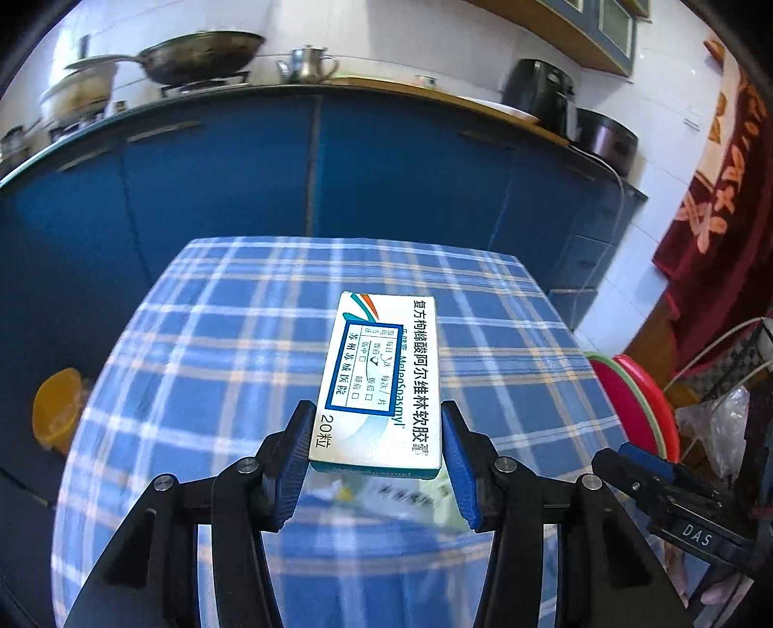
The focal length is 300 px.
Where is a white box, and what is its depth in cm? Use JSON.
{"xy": [377, 421], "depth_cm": 10.8}
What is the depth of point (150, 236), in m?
0.452
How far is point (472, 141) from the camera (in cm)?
52.8
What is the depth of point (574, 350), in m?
0.322
